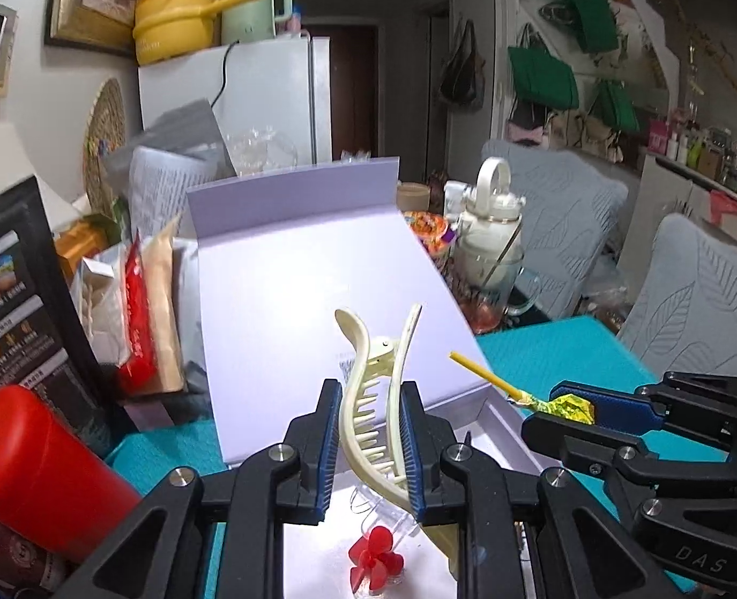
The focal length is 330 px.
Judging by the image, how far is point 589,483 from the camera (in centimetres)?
21.5

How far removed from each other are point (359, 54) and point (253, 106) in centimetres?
312.8

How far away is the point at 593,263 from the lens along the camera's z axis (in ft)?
1.803

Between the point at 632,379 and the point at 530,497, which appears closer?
the point at 530,497

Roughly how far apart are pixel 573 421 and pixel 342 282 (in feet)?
0.728

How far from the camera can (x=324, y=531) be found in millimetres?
201

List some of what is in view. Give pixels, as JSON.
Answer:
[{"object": "black pouch", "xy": [8, 306]}]

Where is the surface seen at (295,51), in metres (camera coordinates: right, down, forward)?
(-0.183, -0.624, 0.641)

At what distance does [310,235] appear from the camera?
12.57 inches

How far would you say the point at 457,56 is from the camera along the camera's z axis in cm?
165.2

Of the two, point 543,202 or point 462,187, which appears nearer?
point 462,187

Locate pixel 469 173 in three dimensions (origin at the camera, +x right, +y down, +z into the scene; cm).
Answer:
(67.3, -83.8, 200.3)

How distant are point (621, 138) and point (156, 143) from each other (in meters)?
2.724

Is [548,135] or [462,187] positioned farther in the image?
[548,135]

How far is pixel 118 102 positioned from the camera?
0.364m

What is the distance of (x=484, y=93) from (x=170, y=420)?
6.840ft

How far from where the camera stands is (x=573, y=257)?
0.577m

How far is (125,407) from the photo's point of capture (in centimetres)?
24.0
